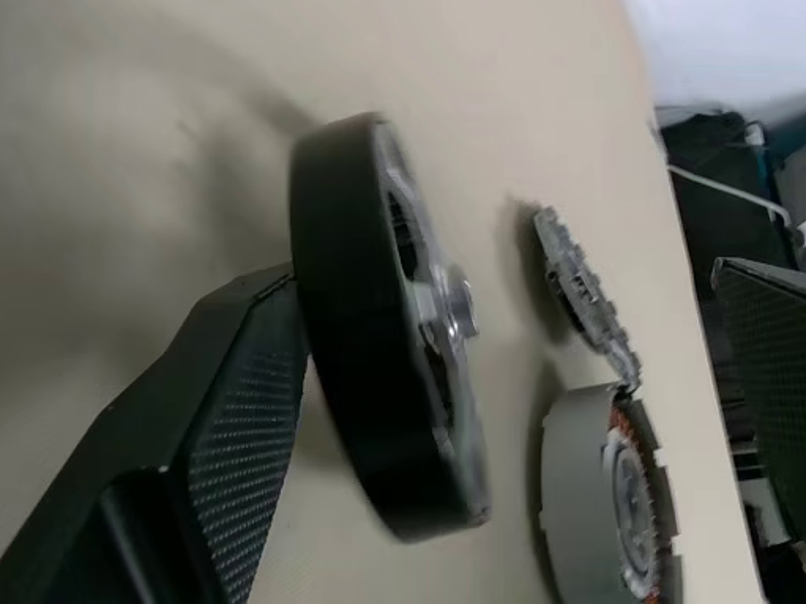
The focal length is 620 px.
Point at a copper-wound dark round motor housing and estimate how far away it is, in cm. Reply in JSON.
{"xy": [388, 311], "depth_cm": 8.6}
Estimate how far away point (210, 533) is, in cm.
6.1
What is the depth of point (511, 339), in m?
0.232
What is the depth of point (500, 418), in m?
0.207
